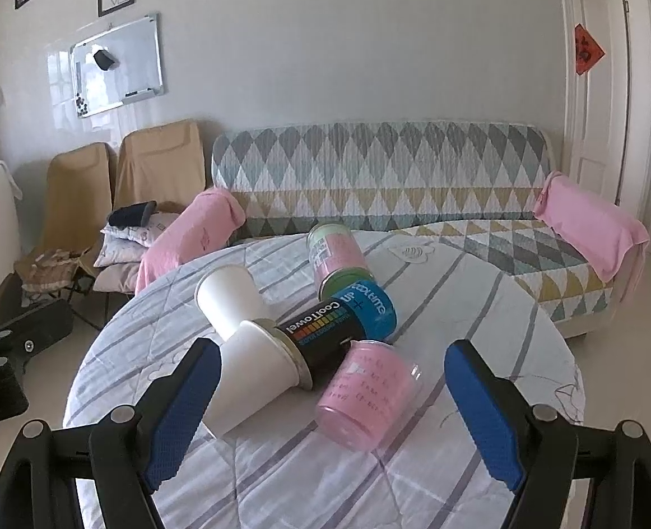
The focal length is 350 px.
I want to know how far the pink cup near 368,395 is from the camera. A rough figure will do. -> 0.2 m
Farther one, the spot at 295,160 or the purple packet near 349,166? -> purple packet not visible
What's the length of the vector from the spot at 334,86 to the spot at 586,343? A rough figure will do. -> 1.6 m
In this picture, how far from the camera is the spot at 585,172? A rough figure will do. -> 2.0 m
